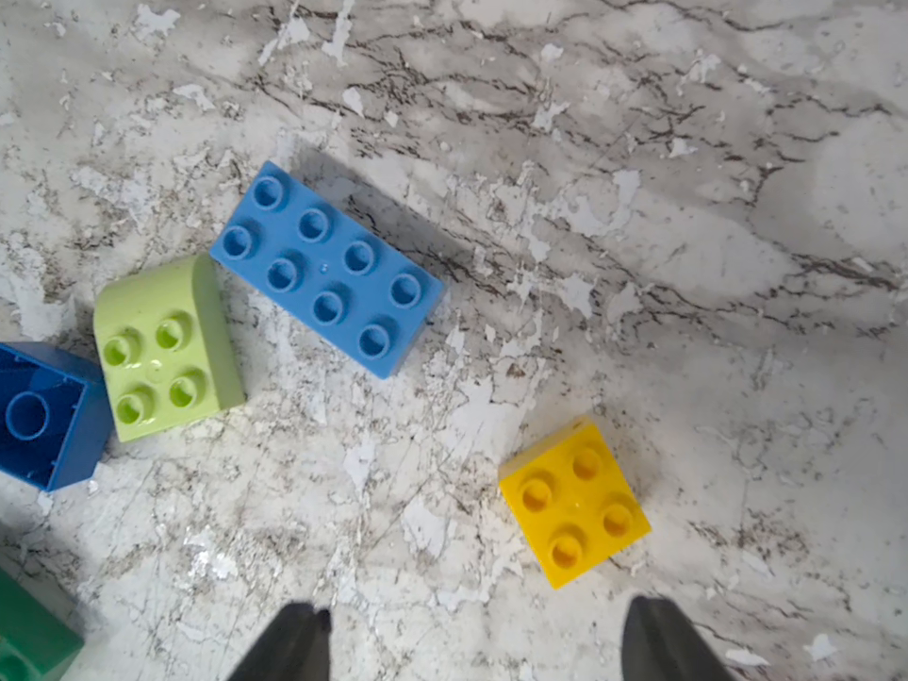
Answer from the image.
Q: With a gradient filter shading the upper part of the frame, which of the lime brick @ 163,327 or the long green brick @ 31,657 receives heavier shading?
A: the lime brick
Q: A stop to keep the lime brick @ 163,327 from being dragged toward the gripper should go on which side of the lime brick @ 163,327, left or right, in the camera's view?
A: right
